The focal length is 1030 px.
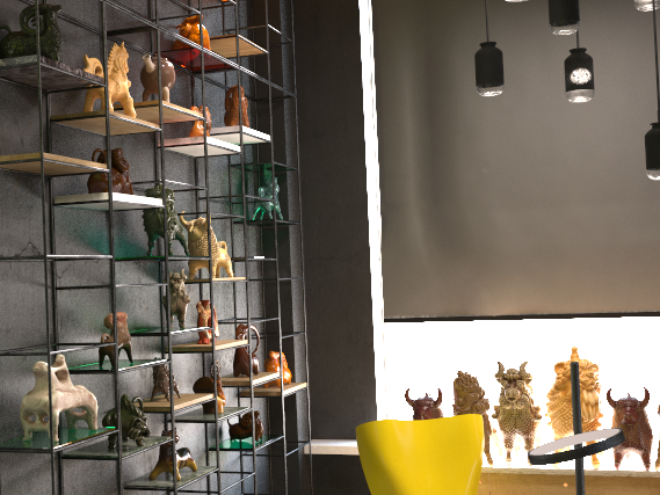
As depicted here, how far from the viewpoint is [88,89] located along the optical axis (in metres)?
4.17

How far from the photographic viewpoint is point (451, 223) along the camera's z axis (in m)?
6.41

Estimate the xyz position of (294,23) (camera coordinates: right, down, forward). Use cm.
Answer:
(-24, -146, 671)

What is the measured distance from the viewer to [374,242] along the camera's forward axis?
6.68 m

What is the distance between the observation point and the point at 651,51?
20.1 feet

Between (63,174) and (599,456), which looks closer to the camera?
(63,174)

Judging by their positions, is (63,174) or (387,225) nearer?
(63,174)

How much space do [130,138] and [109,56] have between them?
1.78 feet

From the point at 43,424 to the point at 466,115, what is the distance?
144 inches

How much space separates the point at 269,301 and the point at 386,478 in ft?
5.66

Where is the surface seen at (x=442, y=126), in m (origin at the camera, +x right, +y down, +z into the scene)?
(0.69, -0.75, 6.44)

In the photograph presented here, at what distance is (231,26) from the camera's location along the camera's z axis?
6.10 m

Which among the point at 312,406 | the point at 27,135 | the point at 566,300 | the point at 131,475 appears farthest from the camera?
the point at 312,406

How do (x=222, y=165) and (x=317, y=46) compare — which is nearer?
(x=222, y=165)

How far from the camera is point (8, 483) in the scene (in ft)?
12.0

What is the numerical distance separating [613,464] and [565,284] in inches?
43.6

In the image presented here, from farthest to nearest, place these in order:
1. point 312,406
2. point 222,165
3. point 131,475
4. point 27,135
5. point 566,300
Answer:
point 312,406, point 566,300, point 222,165, point 131,475, point 27,135

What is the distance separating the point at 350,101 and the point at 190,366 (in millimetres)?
2217

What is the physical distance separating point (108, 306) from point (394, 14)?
3.05 metres

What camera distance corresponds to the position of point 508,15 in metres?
6.35

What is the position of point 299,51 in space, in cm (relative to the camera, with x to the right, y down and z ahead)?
(-20, -128, 671)

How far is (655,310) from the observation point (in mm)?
6105

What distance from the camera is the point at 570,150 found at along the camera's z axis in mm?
6251
